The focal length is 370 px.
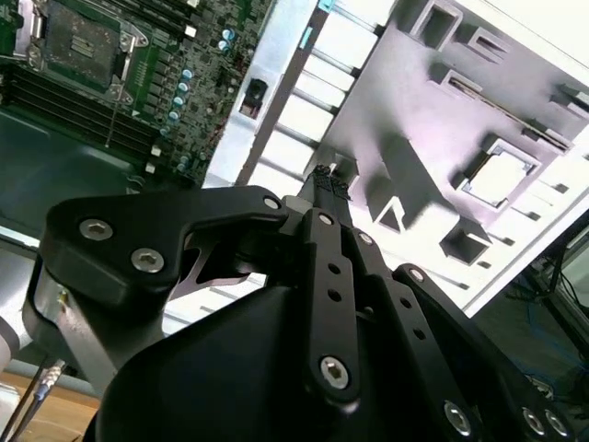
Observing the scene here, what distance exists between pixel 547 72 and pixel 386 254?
9.54 inches

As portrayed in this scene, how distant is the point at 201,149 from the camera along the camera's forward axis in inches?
14.23

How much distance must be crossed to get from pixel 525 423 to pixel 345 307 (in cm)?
4.4

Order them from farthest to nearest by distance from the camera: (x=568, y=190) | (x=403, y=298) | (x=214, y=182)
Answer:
(x=568, y=190), (x=214, y=182), (x=403, y=298)

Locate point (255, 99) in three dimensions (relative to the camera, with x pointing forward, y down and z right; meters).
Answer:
(0.188, -0.061, -0.019)

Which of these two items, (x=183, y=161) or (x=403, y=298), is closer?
(x=403, y=298)

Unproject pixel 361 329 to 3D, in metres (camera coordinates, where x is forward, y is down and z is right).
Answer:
(0.089, 0.027, 0.017)

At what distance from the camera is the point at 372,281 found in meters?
0.102

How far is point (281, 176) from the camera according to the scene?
1.300 feet

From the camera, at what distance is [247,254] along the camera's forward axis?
11.0 cm

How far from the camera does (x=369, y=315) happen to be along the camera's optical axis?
0.313 feet

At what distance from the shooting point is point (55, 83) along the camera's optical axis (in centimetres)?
33.1

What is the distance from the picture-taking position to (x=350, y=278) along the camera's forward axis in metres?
0.093

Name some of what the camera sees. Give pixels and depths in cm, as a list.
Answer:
- cpu [497, 180]: 36.5 cm

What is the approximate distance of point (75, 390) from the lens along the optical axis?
2.754ft

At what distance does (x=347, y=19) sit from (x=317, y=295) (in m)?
0.304

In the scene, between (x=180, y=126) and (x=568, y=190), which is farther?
(x=568, y=190)

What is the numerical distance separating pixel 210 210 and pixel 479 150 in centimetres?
34.7
